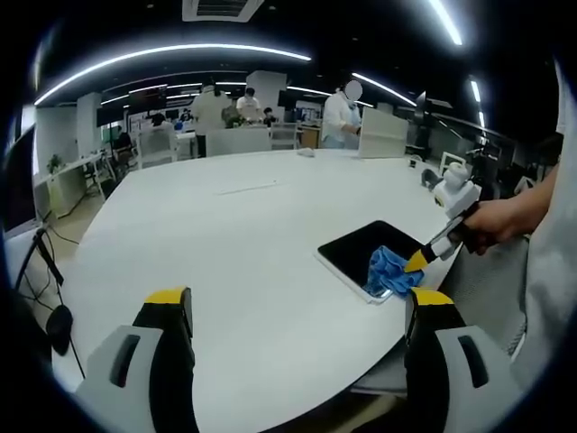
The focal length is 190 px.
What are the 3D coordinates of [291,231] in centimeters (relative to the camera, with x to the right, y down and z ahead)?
(-0.9, 3.6, 45.0)

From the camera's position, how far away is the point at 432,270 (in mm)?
321

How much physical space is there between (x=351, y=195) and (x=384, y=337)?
52.2cm

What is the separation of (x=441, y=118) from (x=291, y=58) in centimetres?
457.0

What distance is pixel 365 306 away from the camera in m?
0.263

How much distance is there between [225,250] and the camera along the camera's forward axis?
0.378m

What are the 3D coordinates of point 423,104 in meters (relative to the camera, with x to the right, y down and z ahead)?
(1.569, -1.375, 1.657)

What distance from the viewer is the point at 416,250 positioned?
376 millimetres

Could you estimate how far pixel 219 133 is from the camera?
110.4 cm

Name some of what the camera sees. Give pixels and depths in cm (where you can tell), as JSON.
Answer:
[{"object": "white table", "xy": [234, 234], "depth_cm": 43.1}, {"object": "dark rectangular mirror", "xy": [365, 253]}, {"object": "blue cleaning cloth", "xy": [390, 271], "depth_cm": 29.2}]

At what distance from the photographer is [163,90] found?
1.647 m

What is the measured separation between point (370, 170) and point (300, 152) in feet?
1.624

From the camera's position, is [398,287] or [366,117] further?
[366,117]

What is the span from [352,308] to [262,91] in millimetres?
5498

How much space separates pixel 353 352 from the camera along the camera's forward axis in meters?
0.195

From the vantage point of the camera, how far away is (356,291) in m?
0.289

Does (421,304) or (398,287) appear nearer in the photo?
(421,304)

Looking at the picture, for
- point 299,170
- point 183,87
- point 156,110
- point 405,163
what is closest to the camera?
point 299,170
